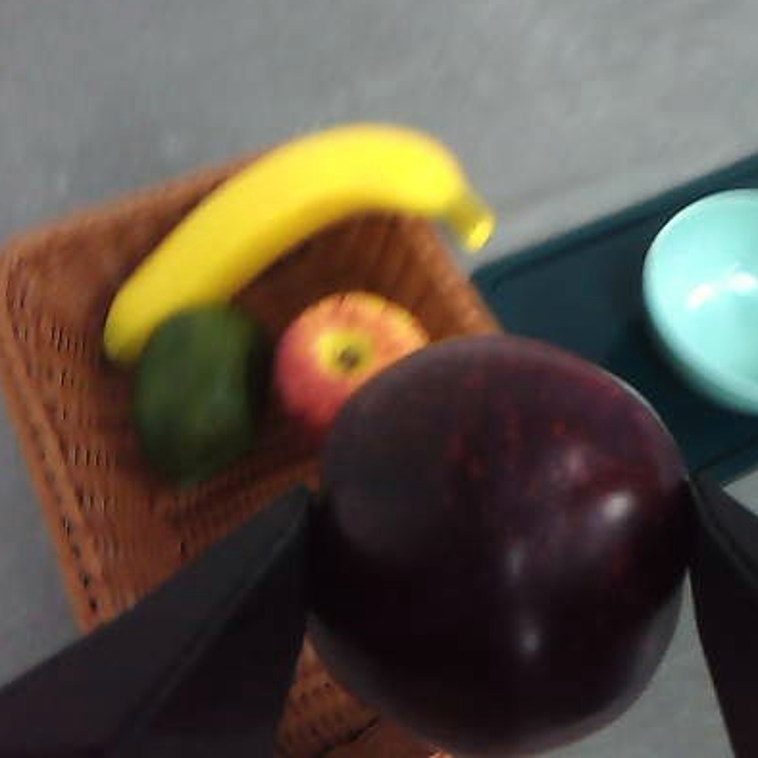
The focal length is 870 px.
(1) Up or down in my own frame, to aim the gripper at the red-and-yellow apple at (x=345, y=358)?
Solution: down
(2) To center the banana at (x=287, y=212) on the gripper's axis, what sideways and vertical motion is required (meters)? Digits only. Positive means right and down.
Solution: (-0.10, 0.03)
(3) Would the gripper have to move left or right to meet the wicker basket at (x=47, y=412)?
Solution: left
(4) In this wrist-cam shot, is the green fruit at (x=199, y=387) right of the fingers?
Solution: no
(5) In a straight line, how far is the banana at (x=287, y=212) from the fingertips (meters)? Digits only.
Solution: 0.30
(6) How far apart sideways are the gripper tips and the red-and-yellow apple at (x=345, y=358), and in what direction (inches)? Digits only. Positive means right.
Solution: -3
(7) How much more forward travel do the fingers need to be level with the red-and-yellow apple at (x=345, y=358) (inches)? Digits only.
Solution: 9
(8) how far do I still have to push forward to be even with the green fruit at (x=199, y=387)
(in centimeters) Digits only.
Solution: 23
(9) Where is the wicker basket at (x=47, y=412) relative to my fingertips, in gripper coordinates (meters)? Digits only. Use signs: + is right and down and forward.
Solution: (-0.19, 0.10, 0.22)
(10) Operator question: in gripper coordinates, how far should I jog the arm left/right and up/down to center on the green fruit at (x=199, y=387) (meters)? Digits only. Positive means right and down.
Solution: (-0.13, 0.10)
